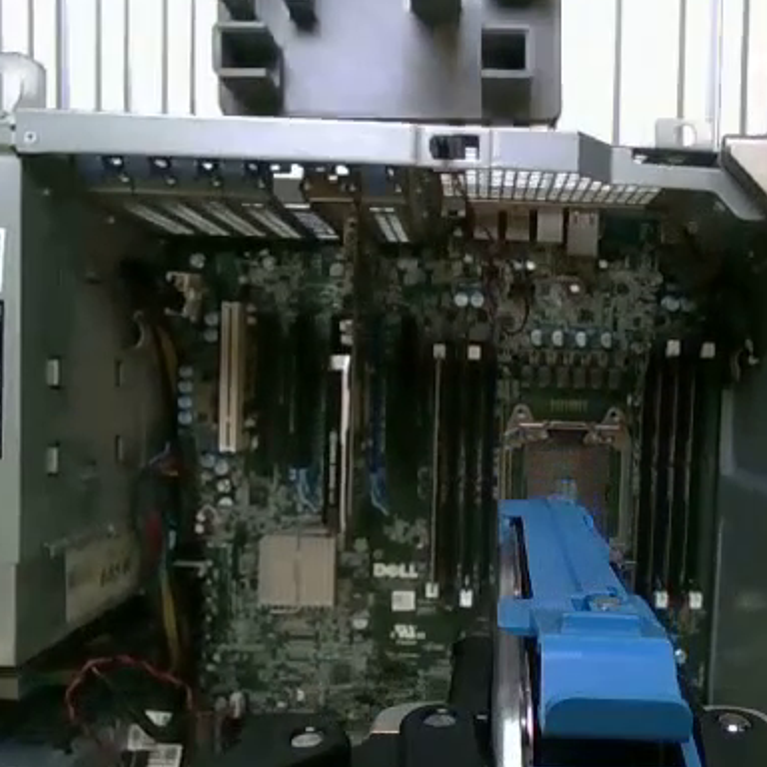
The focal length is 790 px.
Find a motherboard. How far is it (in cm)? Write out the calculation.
Location: (374, 390)
Edges: (191, 486), (711, 451)
Span in the image = sqrt((711 - 191)^2 + (486 - 451)^2) = 521 px
Physical span ≈ 31.2 cm
Depth = focal length * physical span / span in the image = 790 * 31.2 / 521 = 47.3 cm
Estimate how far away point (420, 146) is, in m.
0.313
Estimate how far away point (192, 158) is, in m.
0.313
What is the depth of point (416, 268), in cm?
46.9
